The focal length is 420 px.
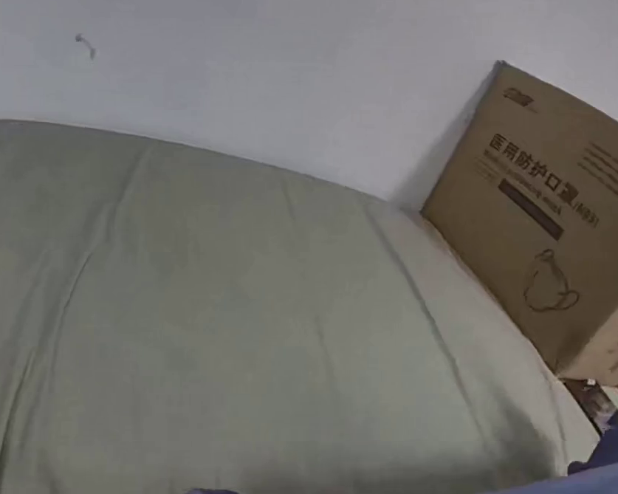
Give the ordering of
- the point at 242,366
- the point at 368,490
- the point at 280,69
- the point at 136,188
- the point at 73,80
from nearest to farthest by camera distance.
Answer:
the point at 368,490
the point at 242,366
the point at 136,188
the point at 73,80
the point at 280,69

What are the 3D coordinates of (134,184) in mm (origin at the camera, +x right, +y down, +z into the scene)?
(-255, -102, 595)

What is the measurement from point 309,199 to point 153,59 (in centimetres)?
41.0

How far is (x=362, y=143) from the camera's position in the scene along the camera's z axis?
40.56 inches

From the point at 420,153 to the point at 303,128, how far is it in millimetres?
345

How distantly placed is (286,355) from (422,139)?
2.779 feet

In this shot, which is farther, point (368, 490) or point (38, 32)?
point (38, 32)

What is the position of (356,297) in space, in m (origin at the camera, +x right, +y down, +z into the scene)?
(0.067, 0.069, 0.587)

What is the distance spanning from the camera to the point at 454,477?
0.380m

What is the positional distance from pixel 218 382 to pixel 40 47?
0.710m

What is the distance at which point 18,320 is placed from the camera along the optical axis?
11.54 inches

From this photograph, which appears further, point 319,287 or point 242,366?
point 319,287

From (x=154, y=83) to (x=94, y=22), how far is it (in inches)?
6.70

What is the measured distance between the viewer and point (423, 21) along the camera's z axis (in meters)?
0.900

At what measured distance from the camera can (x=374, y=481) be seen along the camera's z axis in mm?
329

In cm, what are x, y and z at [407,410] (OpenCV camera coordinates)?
(11.4, 17.0, 43.2)

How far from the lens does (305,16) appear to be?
80.8 centimetres

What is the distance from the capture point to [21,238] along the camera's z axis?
385 millimetres

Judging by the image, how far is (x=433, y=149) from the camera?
44.04 inches

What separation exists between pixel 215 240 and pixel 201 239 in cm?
2.0

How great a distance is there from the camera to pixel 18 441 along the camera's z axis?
20.7 centimetres

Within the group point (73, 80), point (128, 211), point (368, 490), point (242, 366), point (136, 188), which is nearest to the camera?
point (368, 490)

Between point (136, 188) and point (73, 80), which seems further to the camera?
point (73, 80)
